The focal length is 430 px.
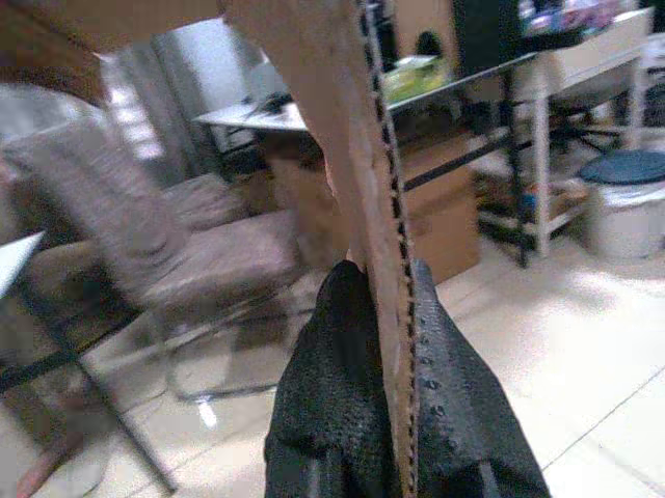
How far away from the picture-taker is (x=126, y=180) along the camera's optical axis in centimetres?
120.1

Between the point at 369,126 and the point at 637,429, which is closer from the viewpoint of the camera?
the point at 369,126

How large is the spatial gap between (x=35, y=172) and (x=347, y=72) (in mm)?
1140

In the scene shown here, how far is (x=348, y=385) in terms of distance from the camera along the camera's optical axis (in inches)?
2.43

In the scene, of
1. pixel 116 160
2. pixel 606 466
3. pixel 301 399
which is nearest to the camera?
pixel 301 399

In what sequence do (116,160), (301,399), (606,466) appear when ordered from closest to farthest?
(301,399) < (606,466) < (116,160)

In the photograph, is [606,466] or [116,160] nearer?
[606,466]

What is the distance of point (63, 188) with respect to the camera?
3.297ft

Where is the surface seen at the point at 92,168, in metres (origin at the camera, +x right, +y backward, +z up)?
(-0.624, -1.112, 0.202)

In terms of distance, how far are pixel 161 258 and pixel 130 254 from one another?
3.91 inches

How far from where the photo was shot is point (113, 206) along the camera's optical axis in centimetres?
111.3

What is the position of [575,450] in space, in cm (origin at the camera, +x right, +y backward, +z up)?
(51.1, -90.4, -43.4)

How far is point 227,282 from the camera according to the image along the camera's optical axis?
1.060m

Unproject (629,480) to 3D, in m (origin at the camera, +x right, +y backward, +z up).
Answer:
(0.579, -0.840, -0.461)

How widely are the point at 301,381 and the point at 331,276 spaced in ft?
0.076

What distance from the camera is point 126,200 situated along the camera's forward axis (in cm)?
116.2

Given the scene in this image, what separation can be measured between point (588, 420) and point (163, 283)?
105.8cm

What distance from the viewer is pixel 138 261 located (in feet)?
3.635

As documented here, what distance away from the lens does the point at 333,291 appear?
7.7 centimetres

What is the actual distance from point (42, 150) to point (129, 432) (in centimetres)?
67.6

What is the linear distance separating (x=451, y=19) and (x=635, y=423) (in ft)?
3.276

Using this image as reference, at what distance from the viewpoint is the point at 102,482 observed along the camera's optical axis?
1100mm

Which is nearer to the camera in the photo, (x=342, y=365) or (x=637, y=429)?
(x=342, y=365)
